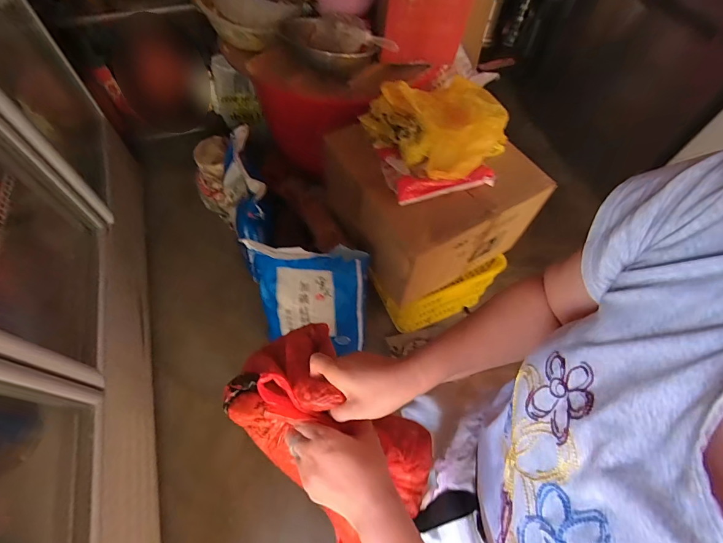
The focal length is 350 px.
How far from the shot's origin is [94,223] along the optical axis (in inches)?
46.23

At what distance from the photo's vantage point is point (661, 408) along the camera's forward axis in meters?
0.199

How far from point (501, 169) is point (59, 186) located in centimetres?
131.1

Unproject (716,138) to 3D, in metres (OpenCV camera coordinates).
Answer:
(1.320, -0.494, 1.311)

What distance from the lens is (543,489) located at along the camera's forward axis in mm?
251

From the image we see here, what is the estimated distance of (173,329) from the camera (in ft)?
4.832

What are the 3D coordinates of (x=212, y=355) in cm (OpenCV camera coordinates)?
(-63.5, 35.9, 149.8)

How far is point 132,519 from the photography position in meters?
0.976

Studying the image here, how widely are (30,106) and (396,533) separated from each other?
2.067 metres

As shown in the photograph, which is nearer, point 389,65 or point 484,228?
point 484,228

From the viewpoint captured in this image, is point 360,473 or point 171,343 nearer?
point 360,473

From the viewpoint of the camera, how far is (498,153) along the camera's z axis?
1102 mm

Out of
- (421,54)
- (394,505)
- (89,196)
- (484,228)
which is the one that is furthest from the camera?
(421,54)

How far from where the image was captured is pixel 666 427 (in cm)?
19.6

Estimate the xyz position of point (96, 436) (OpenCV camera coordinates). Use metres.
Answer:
(-0.703, 0.437, 0.936)

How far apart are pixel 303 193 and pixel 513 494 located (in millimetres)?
1485

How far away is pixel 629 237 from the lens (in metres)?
0.263

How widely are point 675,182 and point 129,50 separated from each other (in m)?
2.076

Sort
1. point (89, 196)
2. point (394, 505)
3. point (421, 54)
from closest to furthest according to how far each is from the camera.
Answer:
point (394, 505) < point (89, 196) < point (421, 54)

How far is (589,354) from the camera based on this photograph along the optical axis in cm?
25.6

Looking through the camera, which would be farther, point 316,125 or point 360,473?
point 316,125

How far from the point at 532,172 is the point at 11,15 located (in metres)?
1.753

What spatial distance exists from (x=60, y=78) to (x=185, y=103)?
0.588m
